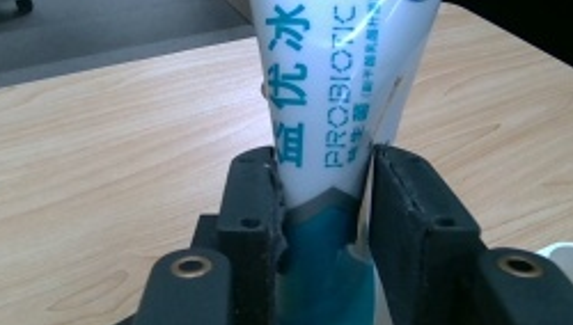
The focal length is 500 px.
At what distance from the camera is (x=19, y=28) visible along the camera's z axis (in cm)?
157.5

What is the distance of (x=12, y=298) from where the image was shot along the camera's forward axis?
0.216 metres

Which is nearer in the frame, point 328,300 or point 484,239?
point 328,300

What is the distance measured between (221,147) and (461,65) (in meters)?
0.234

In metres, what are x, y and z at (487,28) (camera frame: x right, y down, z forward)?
(0.198, -0.133, 0.494)

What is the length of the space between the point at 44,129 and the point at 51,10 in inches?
63.64

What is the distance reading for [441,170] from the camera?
316 millimetres

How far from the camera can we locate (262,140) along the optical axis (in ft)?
1.052

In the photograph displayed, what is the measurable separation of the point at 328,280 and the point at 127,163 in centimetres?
22.2

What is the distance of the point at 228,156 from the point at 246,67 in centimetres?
11.0

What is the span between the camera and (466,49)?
17.83 inches

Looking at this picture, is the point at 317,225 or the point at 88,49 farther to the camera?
the point at 88,49

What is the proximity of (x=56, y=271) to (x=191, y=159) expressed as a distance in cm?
10.2

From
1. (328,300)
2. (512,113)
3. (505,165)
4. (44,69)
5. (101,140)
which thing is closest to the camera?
(328,300)

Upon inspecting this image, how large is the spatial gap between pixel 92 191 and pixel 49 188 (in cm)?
2.4

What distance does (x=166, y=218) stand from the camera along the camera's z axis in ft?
0.860

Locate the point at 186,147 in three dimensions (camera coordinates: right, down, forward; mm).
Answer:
(-62, -9, 307)

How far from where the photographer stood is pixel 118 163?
0.949ft

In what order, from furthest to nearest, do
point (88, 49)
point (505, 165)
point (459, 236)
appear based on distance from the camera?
1. point (88, 49)
2. point (505, 165)
3. point (459, 236)

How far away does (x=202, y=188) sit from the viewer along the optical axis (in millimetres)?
282

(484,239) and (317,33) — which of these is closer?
(317,33)

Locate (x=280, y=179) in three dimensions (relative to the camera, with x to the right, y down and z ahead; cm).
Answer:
(-0.1, 0.3, 9.2)

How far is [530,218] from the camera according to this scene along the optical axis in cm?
29.1
